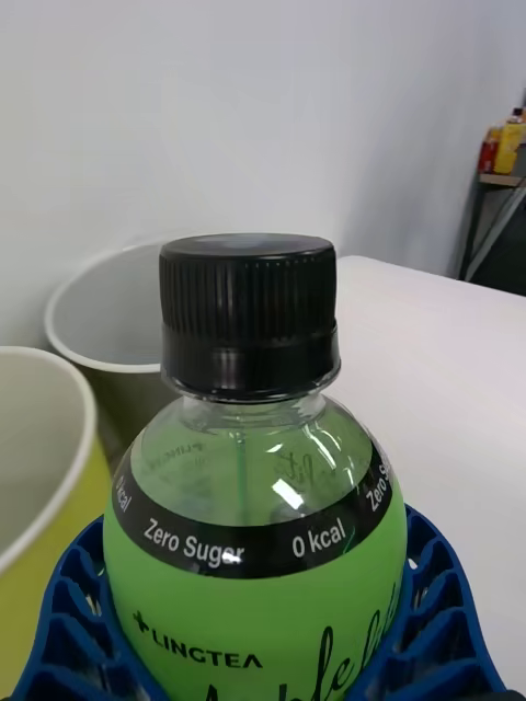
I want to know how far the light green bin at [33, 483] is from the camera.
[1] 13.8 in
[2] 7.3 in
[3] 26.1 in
1
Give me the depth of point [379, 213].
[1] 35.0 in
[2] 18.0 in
1
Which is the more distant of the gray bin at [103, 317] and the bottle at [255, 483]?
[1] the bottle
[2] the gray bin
2
